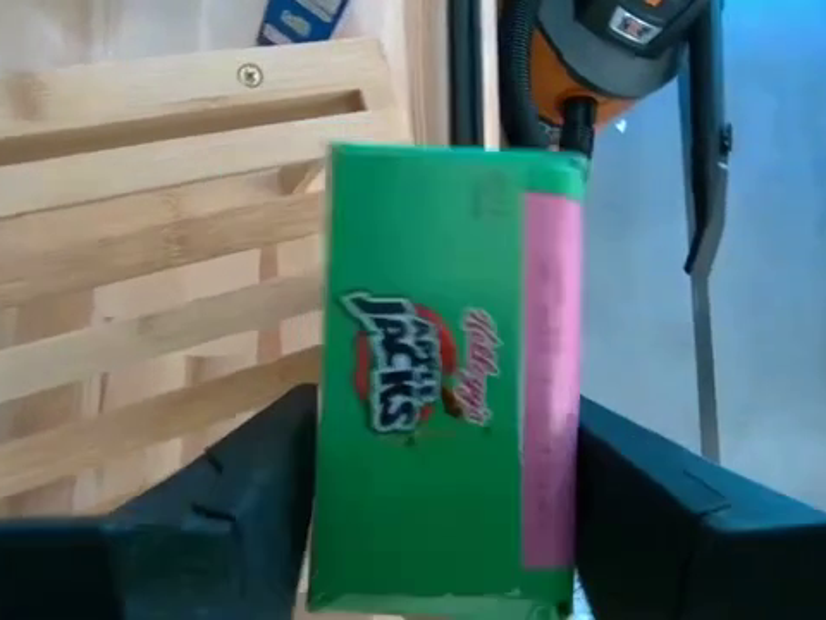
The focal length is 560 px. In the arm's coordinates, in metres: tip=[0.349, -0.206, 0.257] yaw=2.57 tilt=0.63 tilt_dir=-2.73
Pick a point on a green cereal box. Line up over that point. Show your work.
Green cereal box: pixel (446, 372)
Where the gripper would land: (437, 405)
Offset right in the image ~ -0.013 m
Offset up in the image ~ 0.006 m
Image right, in the arm's axes = (cos(yaw), sin(yaw)) = (cos(2.57), sin(2.57)) = (-0.841, 0.541)
Image up, in the arm's axes = (-sin(yaw), cos(yaw)) = (-0.541, -0.841)
Move = offset right * image right + offset up * image up = -0.013 * (-0.841, 0.541) + 0.006 * (-0.541, -0.841) = (0.008, -0.012) m
Target = tip + move = (0.349, -0.206) + (0.008, -0.012) = (0.357, -0.218) m
Length of the move = sqrt(0.008**2 + (-0.012)**2) = 0.014 m
Lined up before the move (within 0.02 m)? 0.014 < 0.02, so yes
